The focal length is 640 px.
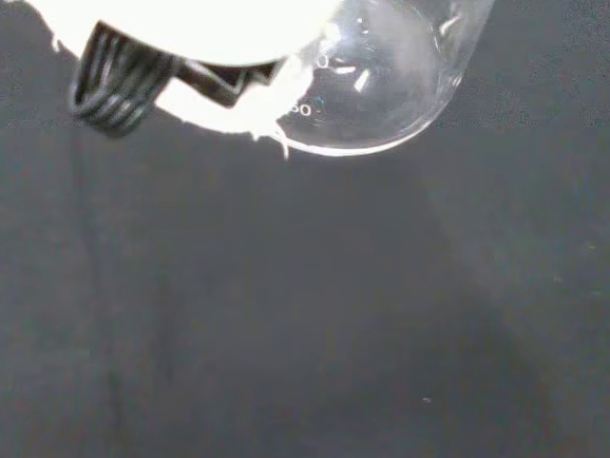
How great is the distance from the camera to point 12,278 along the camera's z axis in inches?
10.43

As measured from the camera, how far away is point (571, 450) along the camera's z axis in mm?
251

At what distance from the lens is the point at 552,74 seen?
1.207 ft

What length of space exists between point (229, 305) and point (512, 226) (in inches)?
5.47

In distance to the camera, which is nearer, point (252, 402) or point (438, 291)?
point (252, 402)

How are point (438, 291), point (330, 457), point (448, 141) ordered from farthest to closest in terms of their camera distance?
point (448, 141)
point (438, 291)
point (330, 457)

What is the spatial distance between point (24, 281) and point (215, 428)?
0.330 ft

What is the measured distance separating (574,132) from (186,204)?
20.6 centimetres

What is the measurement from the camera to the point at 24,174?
0.293 meters

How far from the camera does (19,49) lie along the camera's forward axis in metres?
0.335

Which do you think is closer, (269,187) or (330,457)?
(330,457)

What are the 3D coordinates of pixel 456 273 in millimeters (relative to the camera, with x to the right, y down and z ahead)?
(68, 20, 289)

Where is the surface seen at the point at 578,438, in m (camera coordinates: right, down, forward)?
(0.107, 0.082, 0.254)

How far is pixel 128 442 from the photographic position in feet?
0.768

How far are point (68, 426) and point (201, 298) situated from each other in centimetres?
7.0

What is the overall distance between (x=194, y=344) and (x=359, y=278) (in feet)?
0.251

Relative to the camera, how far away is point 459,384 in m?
0.260

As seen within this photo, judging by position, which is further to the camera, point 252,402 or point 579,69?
point 579,69

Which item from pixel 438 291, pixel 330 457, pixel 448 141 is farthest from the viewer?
pixel 448 141

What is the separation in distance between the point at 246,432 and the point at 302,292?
6.3cm

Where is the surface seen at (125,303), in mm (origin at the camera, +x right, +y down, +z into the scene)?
(-74, 31, 264)

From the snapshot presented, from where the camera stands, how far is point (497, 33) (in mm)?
382

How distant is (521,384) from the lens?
26.4 cm
